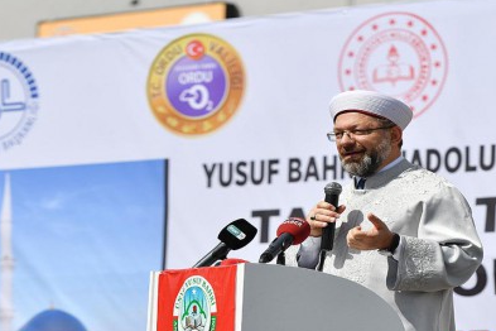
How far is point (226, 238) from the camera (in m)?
6.543
